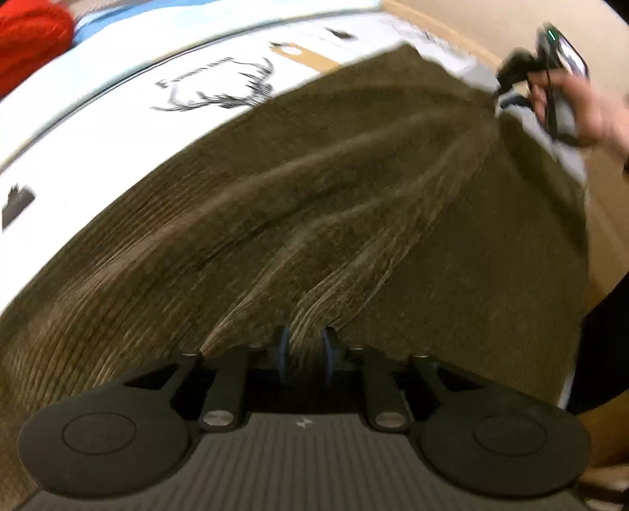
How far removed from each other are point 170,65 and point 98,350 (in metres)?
0.382

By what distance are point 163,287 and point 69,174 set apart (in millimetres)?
186

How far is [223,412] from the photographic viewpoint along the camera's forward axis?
6.3cm

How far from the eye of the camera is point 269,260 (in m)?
0.173

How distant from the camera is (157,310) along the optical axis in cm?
14.8

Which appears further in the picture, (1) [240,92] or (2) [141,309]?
(1) [240,92]

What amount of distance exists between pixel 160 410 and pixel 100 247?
148mm

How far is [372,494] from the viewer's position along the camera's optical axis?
0.039 metres

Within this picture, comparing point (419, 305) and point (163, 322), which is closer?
point (163, 322)

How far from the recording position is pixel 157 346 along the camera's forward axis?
0.141 meters

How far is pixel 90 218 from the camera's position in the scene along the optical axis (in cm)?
18.9

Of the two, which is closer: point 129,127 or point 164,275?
point 164,275

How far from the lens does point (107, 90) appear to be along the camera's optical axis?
27.1 centimetres

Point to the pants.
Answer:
(334,204)

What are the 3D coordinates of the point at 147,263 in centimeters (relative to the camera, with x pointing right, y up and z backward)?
(-9.1, 0.0, -15.2)

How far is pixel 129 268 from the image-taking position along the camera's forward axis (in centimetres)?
14.8

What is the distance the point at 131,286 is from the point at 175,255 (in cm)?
3.2

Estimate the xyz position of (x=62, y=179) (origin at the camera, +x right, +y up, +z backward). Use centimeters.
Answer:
(-23.4, 8.0, -20.0)
